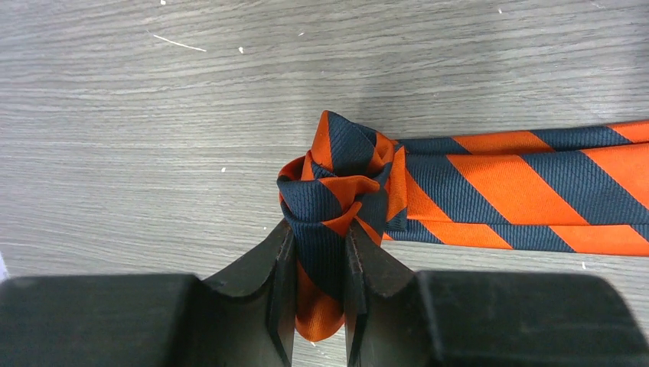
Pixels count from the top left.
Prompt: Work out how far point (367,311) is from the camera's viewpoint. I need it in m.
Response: 0.068 metres

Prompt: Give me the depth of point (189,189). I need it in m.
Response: 0.224 metres

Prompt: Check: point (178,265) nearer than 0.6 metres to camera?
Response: yes

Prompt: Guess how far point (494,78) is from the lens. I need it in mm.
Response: 150 millimetres

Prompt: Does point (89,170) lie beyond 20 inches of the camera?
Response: no

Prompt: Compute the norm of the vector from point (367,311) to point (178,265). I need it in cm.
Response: 21.9 centimetres

